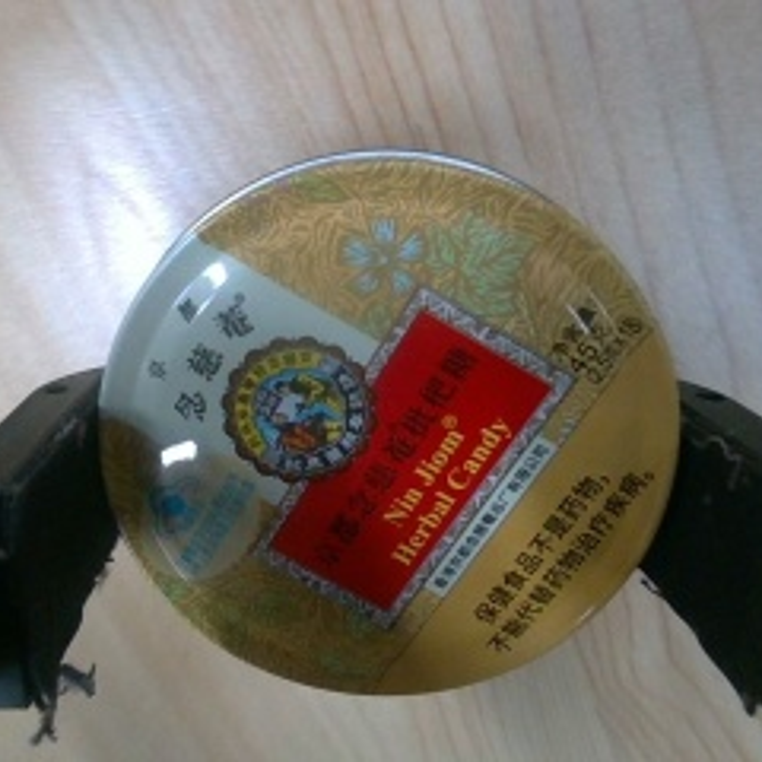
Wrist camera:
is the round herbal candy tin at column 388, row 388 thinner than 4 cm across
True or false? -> False
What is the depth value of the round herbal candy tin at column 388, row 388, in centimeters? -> Close to 7.8 cm.
